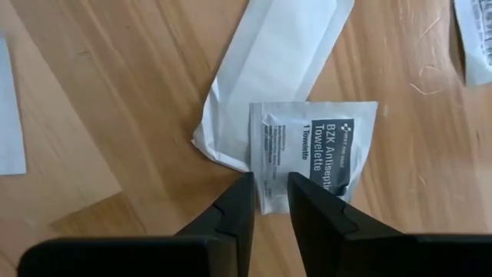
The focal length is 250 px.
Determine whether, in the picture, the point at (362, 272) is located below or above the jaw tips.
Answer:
below
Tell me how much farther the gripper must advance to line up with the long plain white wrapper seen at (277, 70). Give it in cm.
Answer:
about 1.5 centimetres
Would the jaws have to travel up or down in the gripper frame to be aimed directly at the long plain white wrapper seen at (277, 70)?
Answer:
up
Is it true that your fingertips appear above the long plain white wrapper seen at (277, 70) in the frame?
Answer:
no
